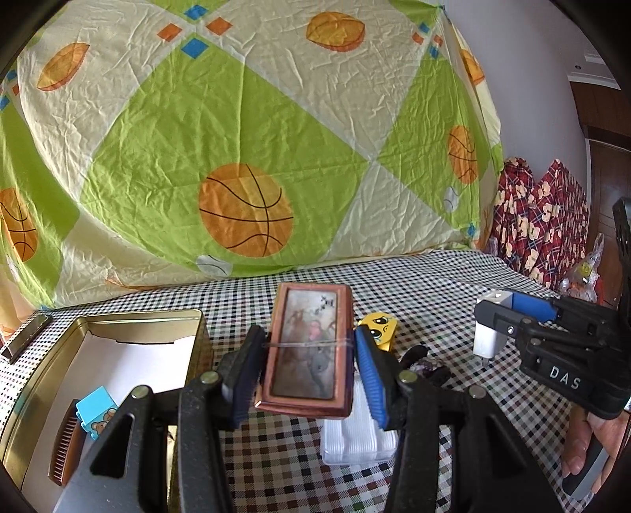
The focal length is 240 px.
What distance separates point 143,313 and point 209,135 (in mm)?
272

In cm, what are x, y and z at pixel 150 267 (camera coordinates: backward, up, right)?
(-36.8, 0.4, -28.4)

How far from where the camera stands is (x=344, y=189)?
16.37 inches

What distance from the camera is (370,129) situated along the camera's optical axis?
1.285ft

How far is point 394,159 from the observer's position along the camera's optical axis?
0.427m

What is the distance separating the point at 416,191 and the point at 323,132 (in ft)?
0.794

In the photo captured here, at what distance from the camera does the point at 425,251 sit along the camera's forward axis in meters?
0.532

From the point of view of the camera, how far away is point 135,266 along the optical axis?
35.6cm

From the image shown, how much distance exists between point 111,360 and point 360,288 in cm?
38.4

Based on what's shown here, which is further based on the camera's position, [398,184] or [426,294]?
[398,184]

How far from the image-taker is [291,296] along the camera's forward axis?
0.421ft

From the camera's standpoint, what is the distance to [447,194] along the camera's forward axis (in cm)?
50.2

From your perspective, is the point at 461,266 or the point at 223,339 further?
the point at 461,266

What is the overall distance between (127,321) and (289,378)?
0.831 feet

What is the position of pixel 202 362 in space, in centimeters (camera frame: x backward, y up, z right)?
(-20.4, -8.9, -10.1)

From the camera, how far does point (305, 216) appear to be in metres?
0.408

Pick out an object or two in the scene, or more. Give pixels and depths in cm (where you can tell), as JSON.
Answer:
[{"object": "blue block", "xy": [95, 409]}, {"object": "brown framed box", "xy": [310, 351], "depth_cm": 10.6}, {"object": "comb", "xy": [65, 450]}, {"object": "gold tin", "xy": [36, 399]}]

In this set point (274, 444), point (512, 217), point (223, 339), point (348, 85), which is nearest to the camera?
point (274, 444)
